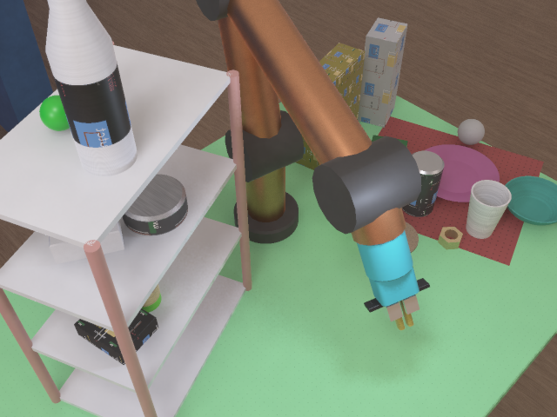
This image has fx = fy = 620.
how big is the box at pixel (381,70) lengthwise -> Around 0.23 meters, longest side.
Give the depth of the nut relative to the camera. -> The camera is 1.18 meters from the nut.
